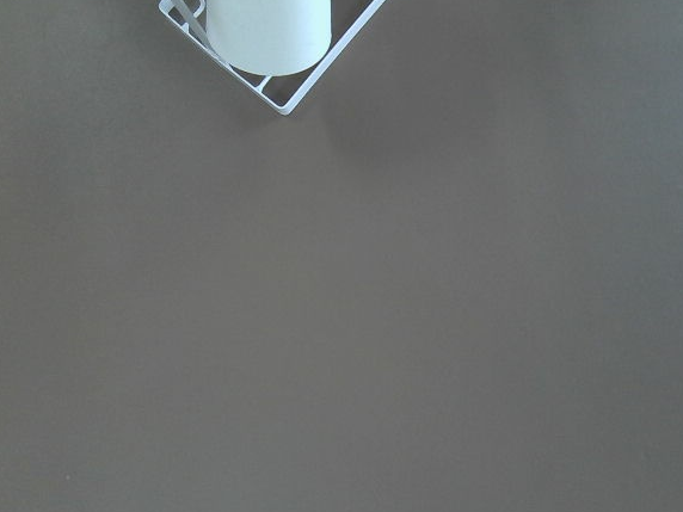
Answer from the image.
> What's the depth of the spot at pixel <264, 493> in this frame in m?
0.401 m
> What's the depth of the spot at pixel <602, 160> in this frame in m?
0.395 m
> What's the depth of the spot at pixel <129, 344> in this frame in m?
0.421 m
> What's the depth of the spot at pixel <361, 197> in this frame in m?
0.411 m
